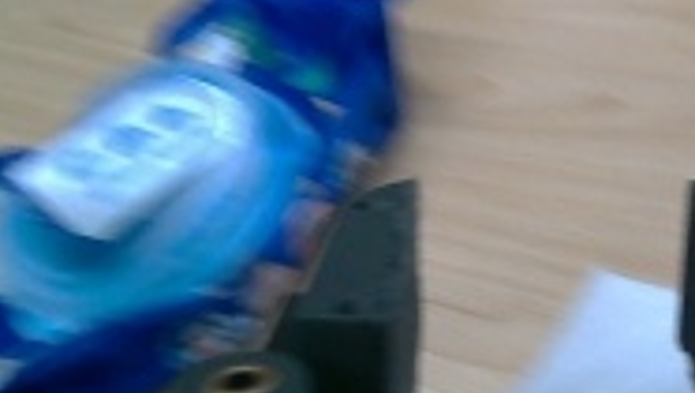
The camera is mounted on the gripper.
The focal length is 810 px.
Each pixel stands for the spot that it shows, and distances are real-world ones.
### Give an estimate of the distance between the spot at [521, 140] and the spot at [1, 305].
approximately 171 mm

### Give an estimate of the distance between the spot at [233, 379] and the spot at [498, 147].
approximately 216 mm

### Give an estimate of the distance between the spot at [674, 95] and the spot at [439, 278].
approximately 105 mm

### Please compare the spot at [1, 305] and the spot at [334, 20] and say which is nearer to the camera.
the spot at [1, 305]

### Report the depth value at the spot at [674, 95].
approximately 265 mm

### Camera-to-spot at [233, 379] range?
approximately 71 mm

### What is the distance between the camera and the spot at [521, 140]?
approximately 275 mm

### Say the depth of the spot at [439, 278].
approximately 244 mm

